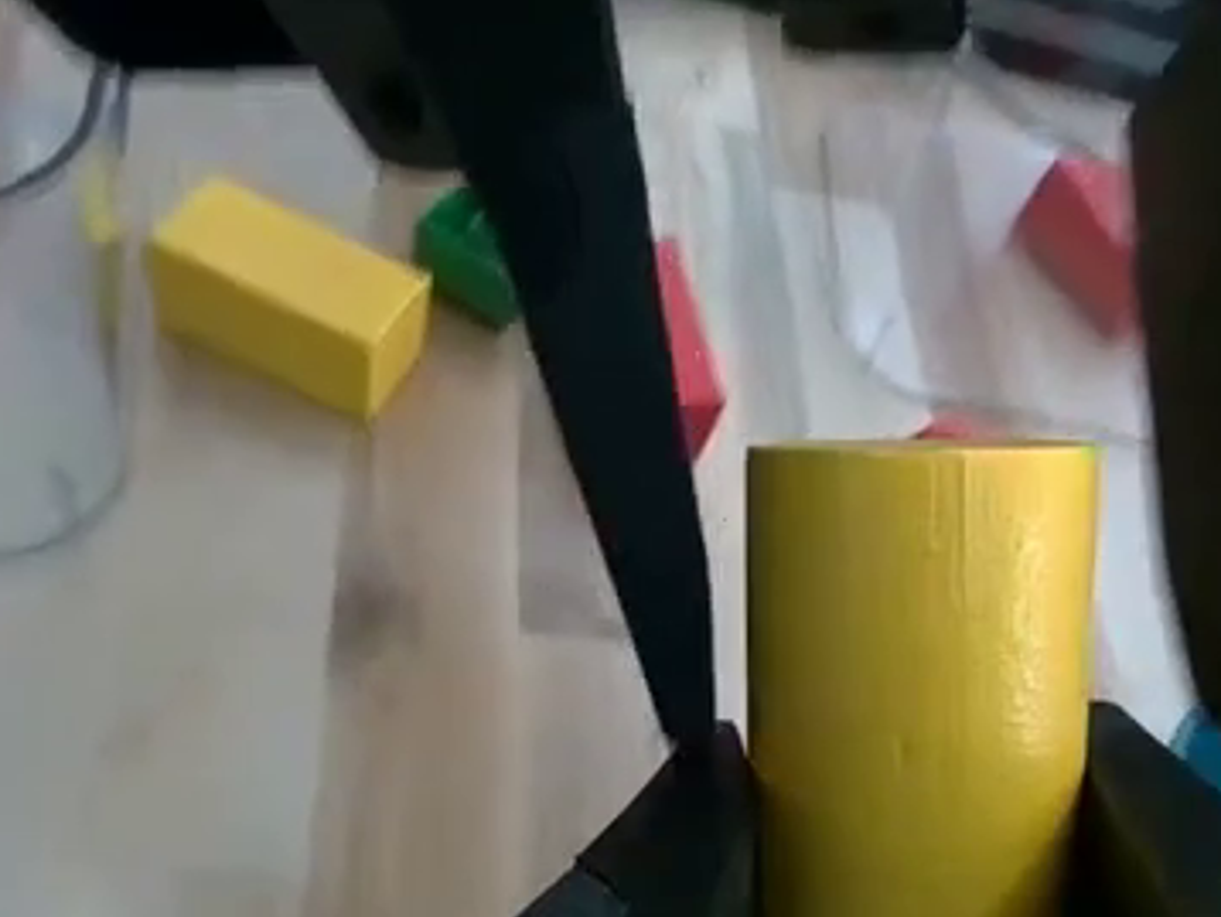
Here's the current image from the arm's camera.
Tallying items from right to left across the image, does the yellow rectangular brick located at (274,291) get tallied before the red block located at (1079,213)? No.
If the red block located at (1079,213) rolls and bumps the yellow rectangular brick located at (274,291), does the yellow rectangular brick located at (274,291) get pushed right or left as the camera sees it? Left.
If you were moving the yellow cylinder block located at (919,536) instead, would you move it left or right, as the camera sees it, to put it dead centre? Left.
If some code reports x(the yellow cylinder block located at (919,536)) > x(the green block located at (458,253)) for this photo, which way across the image, left or right, does its x-axis run? Right.
In a camera frame with z pointing forward, is the z-offset from the red block located at (1079,213) to the yellow cylinder block located at (919,536) negative or positive? Negative.
